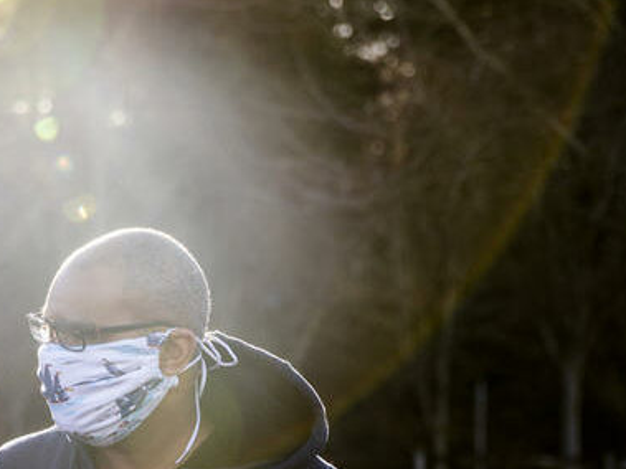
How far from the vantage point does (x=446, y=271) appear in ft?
119

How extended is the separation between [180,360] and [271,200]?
18800 mm

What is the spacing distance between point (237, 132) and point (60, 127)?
5.52m

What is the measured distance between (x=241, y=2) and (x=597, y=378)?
28.8 metres

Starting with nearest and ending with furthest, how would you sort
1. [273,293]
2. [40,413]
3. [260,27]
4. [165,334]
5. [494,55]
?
[165,334] → [494,55] → [260,27] → [40,413] → [273,293]

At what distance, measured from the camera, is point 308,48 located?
80.5 feet

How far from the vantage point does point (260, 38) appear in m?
26.6

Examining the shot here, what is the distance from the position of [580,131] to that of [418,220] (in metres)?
16.5

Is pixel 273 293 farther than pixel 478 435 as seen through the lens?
No

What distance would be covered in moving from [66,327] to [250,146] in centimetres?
2034

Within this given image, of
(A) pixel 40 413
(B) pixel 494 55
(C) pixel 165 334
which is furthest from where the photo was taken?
(A) pixel 40 413

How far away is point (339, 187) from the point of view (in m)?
19.5

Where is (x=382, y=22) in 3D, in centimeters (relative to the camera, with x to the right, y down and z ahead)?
(64, -199, 1854)

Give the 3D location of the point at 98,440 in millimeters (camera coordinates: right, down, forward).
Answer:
(-370, 355, 3345)

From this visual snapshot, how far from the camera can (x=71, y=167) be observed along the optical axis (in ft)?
96.5

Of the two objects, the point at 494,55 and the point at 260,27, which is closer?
the point at 494,55

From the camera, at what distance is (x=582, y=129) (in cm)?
1700

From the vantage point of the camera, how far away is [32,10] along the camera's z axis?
94.9 ft

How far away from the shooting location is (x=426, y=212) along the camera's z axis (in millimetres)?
31731

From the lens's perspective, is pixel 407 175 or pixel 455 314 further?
pixel 455 314

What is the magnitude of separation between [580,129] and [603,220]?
85 centimetres

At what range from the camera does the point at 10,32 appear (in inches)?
1165

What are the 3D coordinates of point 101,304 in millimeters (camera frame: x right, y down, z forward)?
(-364, 121, 3348)
